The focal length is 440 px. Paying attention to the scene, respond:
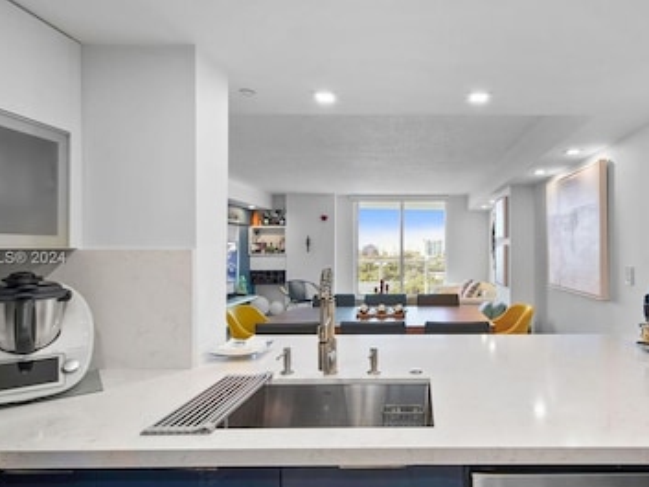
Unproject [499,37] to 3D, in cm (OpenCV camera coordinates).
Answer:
(70, -81, 167)

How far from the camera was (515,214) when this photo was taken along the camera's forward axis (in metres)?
5.35

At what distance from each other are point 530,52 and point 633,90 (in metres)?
0.84

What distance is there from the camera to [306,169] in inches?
244

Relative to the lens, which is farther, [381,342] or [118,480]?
[381,342]

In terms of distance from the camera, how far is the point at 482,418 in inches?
43.4

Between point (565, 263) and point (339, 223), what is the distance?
16.2 feet

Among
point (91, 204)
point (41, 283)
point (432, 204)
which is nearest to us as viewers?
point (41, 283)

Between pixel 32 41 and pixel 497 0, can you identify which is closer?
pixel 497 0

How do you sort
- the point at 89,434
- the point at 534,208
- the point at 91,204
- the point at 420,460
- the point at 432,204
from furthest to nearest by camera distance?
the point at 432,204 > the point at 534,208 > the point at 91,204 > the point at 89,434 > the point at 420,460

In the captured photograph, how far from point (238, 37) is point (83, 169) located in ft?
2.60

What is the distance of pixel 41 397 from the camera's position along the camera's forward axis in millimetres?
1534

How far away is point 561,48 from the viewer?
171 centimetres

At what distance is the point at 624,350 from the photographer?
1.75 meters

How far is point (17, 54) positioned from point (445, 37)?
1463 mm

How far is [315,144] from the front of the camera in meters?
4.74

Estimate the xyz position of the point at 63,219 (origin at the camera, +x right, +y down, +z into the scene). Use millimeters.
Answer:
(-903, -80, 1870)

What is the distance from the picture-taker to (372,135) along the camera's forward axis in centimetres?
425

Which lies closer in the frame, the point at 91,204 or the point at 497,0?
the point at 497,0

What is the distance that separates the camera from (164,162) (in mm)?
1970

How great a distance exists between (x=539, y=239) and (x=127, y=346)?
4.83 metres

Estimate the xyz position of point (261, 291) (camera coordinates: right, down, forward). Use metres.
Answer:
(-1.06, 0.94, 9.02)

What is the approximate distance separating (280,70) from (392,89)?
1.78 ft
